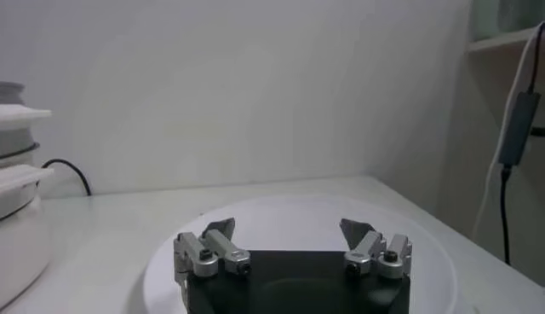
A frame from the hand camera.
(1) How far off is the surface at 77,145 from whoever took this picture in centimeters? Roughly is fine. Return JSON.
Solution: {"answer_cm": 58}
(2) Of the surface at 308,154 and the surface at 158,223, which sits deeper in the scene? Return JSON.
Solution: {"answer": "surface at 308,154"}
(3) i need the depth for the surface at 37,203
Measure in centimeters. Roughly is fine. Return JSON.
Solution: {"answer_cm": 34}
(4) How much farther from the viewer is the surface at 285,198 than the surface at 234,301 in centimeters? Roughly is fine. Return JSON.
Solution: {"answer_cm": 34}
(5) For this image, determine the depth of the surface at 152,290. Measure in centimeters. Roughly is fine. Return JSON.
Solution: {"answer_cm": 26}
